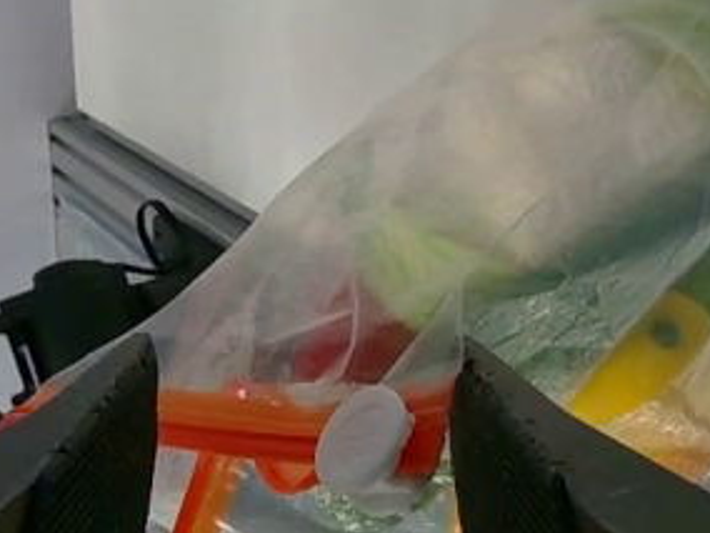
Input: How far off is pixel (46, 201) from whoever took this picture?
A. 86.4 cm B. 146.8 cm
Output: A
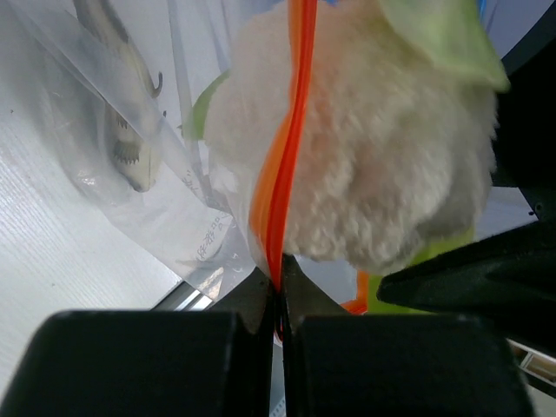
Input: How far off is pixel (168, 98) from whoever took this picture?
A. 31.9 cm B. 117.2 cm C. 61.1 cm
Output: A
